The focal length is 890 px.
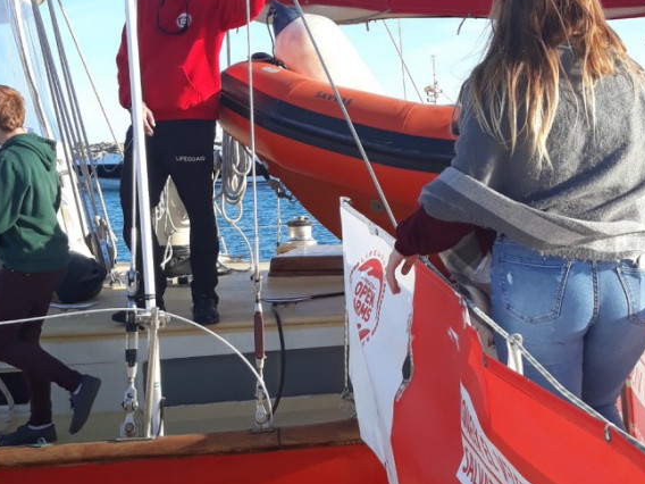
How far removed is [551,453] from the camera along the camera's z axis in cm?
138

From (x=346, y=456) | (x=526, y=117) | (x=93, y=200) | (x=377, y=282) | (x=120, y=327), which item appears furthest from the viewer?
(x=93, y=200)

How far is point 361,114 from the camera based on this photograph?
159 inches

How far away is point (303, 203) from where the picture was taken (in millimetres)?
4396

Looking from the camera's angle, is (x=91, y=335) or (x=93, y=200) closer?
(x=91, y=335)

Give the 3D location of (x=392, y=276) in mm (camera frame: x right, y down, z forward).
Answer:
(168, 83, 2140)

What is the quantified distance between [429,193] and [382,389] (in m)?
0.74

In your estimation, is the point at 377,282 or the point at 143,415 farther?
the point at 143,415

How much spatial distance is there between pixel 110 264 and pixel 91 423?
1.41 metres

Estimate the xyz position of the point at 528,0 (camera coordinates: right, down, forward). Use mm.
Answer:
(396, -464, 1701)

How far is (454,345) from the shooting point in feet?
5.92

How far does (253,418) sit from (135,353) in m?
0.72

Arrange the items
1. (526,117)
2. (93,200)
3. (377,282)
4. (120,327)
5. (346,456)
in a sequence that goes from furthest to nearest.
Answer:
(93,200) → (120,327) → (346,456) → (377,282) → (526,117)

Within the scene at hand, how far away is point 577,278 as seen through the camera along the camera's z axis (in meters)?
1.72

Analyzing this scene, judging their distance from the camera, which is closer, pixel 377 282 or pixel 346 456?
pixel 377 282

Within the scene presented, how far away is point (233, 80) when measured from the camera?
170 inches

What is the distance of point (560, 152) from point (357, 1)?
419cm

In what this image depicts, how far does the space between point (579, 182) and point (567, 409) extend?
55 cm

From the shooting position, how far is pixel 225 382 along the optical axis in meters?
3.60

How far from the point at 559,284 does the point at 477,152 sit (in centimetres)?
30

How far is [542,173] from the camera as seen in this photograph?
1.71 m

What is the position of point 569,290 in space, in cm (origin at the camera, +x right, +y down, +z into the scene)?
(48, 9, 172)

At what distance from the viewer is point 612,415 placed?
6.37 ft
